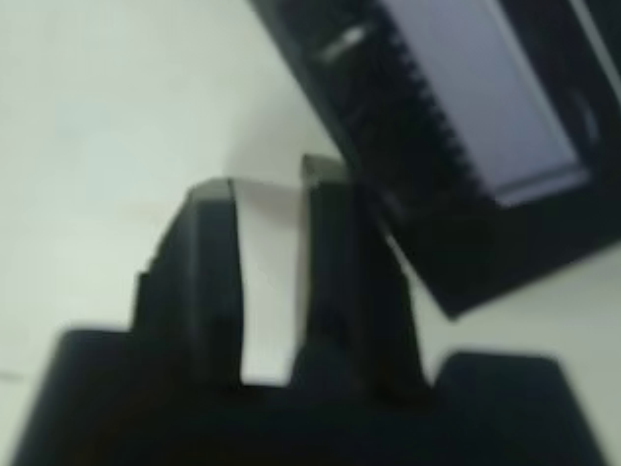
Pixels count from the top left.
**How far into the scene is the spot at x=346, y=122, counting from the camera (mm)?**
105 millimetres

**How far into the scene is the spot at x=502, y=203, counting from the camera (mm)?**
107 millimetres

**How far into the scene is the spot at x=197, y=256, counting from the camera (mm)?**
87 millimetres

**How far into the scene is the spot at x=454, y=146, counting from the camera (mm)?**
105 millimetres

